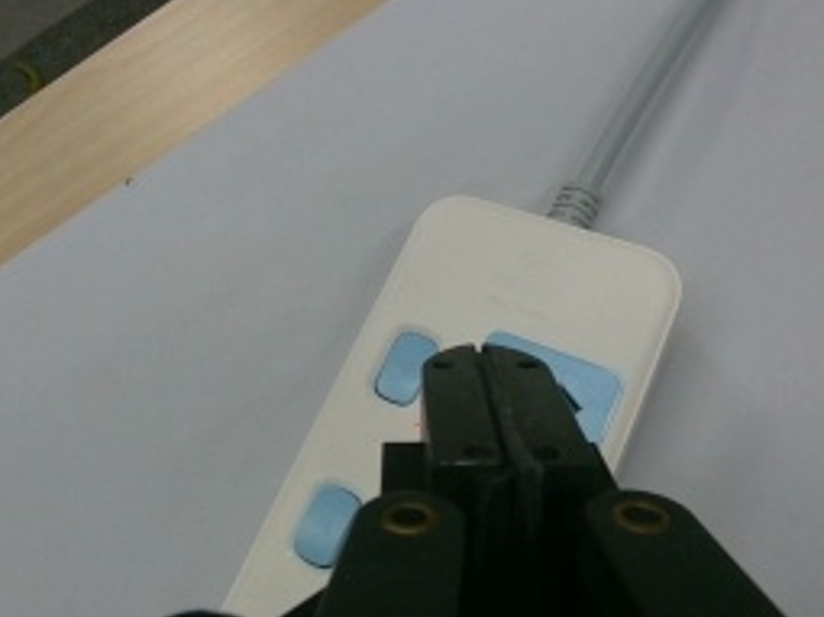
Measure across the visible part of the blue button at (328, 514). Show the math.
Physical size ≈ 1.8 cm
Edges: (309, 559), (341, 485)
Size in pixels = √((341 - 309)² + (559 - 485)²) = 81 px
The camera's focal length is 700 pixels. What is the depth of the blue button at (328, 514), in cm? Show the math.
Depth = focal length · physical size / size in pixels = 700 · 1.8 / 81 = 15.6 cm
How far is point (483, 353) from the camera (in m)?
0.129
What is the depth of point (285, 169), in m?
0.244
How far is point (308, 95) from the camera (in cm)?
25.4
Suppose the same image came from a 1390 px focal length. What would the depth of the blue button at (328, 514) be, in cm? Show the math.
Depth = focal length · physical size / size in pixels = 1390 · 1.8 / 81 = 30.9 cm
